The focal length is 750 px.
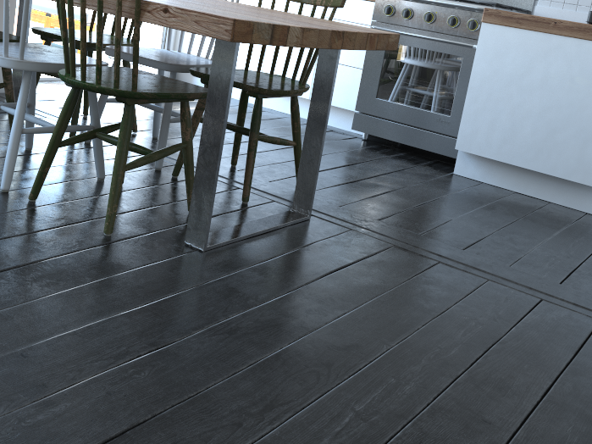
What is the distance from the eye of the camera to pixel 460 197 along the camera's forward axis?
3.50 meters

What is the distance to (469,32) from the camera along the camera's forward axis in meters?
3.91

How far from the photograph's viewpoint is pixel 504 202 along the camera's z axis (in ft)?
11.7

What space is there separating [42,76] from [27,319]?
320cm

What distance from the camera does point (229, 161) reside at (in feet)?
11.2

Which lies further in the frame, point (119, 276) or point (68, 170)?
point (68, 170)

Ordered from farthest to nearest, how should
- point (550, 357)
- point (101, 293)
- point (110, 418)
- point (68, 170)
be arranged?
point (68, 170)
point (550, 357)
point (101, 293)
point (110, 418)

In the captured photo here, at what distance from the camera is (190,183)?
255 centimetres

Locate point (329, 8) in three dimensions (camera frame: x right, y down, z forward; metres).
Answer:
(0.21, -1.32, 4.51)

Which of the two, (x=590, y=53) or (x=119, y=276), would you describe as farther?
(x=590, y=53)

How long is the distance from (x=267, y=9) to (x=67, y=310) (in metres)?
1.62

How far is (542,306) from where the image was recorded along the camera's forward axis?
2367 millimetres

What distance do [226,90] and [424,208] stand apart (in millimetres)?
1353

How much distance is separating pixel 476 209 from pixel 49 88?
257cm

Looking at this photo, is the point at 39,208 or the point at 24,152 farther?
the point at 24,152

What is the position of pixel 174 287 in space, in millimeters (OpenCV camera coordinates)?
(-324, 171, 2008)

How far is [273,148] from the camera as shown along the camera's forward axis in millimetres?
3812

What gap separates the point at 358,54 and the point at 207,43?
1.19m

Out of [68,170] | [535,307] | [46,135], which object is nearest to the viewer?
[535,307]

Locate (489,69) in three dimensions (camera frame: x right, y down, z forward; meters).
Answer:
(0.97, -0.76, 3.71)

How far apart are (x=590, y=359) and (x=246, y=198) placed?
1302 millimetres

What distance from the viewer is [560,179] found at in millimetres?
3698

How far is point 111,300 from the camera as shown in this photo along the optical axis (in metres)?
1.87
